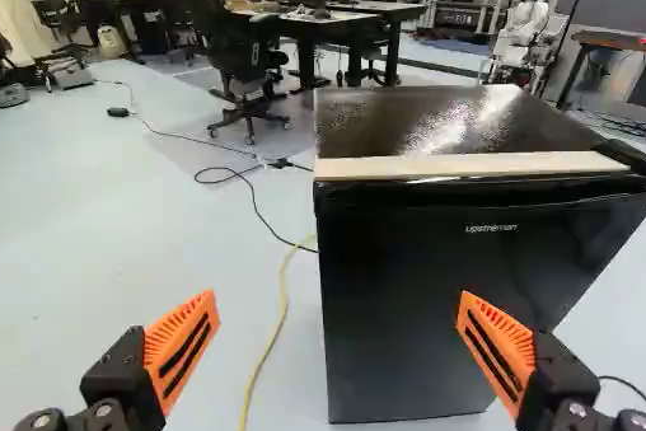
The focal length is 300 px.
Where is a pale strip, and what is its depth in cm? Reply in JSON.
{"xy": [467, 165], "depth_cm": 40.6}
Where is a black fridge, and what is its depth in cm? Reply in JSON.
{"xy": [427, 298], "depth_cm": 49.9}
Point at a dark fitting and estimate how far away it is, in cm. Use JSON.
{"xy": [633, 160], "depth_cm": 40.3}
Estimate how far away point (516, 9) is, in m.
2.23
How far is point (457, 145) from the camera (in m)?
0.45
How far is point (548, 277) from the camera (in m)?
0.49
